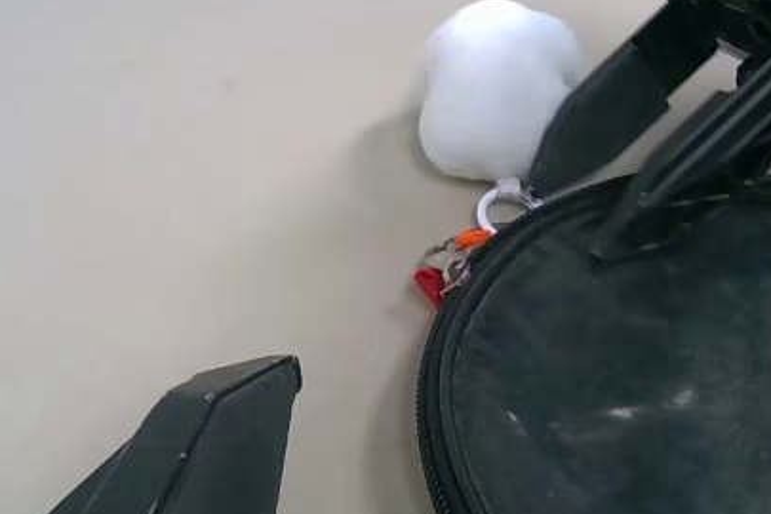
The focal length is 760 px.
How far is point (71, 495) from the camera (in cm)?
6.7
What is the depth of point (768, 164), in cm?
19.5
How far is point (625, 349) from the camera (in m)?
0.19
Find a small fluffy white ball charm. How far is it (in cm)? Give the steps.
Position in the image: (505, 61)
Opposite edges: (441, 170), (532, 10)
Apparent size = √((532 − 441)² + (170 − 10)²) = 184 px
Actual size ≈ 5.8 cm
Depth = focal length × actual size ÷ apparent size = 760 × 5.8 ÷ 184 = 24.0 cm
